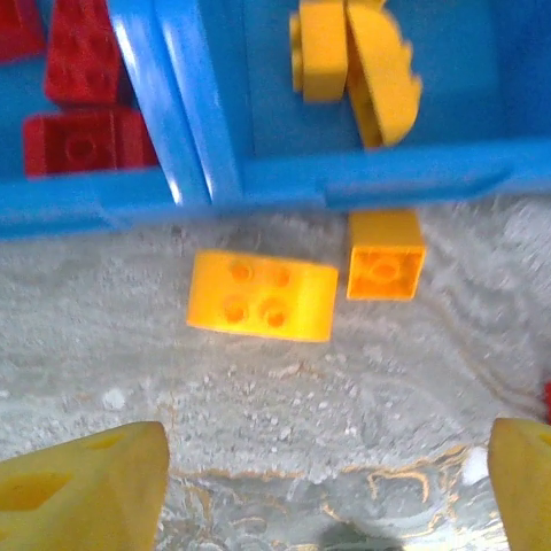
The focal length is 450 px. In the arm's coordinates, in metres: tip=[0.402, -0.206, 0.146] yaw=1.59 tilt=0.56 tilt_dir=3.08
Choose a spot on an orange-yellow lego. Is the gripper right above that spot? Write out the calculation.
Orange-yellow lego: pixel (241, 293)
Going straight down, the gripper lands at: (314, 377)
Gap right in the image ~ -0.029 m
Gap up in the image ~ 0.039 m
Image right, in the arm's axes = (cos(yaw), sin(yaw)) = (cos(1.59), sin(1.59)) = (-0.019, 1.000)
Image up, in the arm's axes = (-sin(yaw), cos(yaw)) = (-1.000, -0.019)
Move = gap right * image right + gap up * image up = -0.029 * (-0.019, 1.000) + 0.039 * (-1.000, -0.019) = (-0.038, -0.030) m
Goal = tip + move = (0.402, -0.206) + (-0.038, -0.030) = (0.364, -0.236) m
Distance to move = sqrt((-0.038)**2 + (-0.030)**2) = 0.048 m
Lined up (within 0.02 m)? 0.048 >= 0.02, so no
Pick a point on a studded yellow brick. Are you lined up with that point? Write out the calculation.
Studded yellow brick: pixel (318, 40)
Going straight down, the gripper lands at: (314, 377)
Gap right in the image ~ 0.002 m
Gap up in the image ~ 0.147 m
Image right, in the arm's axes = (cos(yaw), sin(yaw)) = (cos(1.59), sin(1.59)) = (-0.019, 1.000)
Image up, in the arm's axes = (-sin(yaw), cos(yaw)) = (-1.000, -0.019)
Move = gap right * image right + gap up * image up = 0.002 * (-0.019, 1.000) + 0.147 * (-1.000, -0.019) = (-0.147, -0.001) m
Goal = tip + move = (0.402, -0.206) + (-0.147, -0.001) = (0.255, -0.207) m
Distance to move = sqrt((-0.147)**2 + (-0.001)**2) = 0.147 m
Lined up (within 0.02 m)? 0.147 >= 0.02, so no
